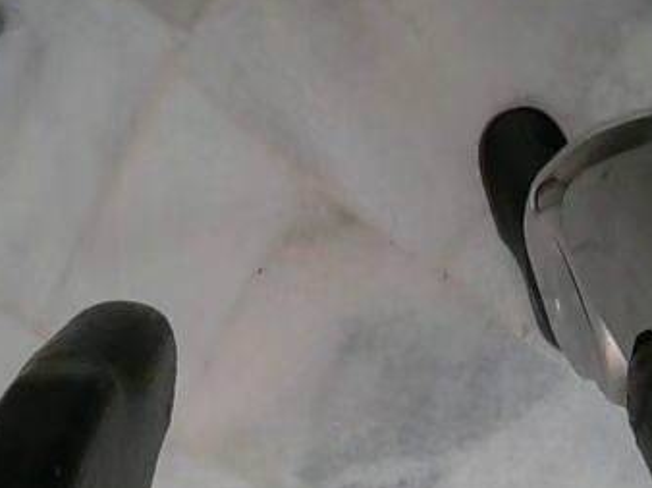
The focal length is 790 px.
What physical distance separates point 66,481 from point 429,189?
1.880 feet

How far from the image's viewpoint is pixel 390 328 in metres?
0.642

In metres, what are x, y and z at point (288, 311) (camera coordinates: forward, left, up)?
(0.654, 0.030, -0.056)

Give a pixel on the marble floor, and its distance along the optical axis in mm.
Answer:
(288,189), 641 mm

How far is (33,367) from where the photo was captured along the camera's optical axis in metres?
0.077

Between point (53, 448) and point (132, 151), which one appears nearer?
point (53, 448)

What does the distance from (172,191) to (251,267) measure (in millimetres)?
90

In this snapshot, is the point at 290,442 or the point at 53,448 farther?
the point at 290,442

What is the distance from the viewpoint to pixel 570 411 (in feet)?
2.060

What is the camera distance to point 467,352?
634 mm

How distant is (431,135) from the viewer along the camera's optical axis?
0.617 m

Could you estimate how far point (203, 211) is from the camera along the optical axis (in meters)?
0.655

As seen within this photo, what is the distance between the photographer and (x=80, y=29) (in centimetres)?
64.7

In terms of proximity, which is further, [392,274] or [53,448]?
[392,274]

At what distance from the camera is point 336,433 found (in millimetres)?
662

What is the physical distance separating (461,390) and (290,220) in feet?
0.643

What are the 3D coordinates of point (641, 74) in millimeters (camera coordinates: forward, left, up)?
(588, -235, 126)

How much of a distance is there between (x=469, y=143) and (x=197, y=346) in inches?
11.05
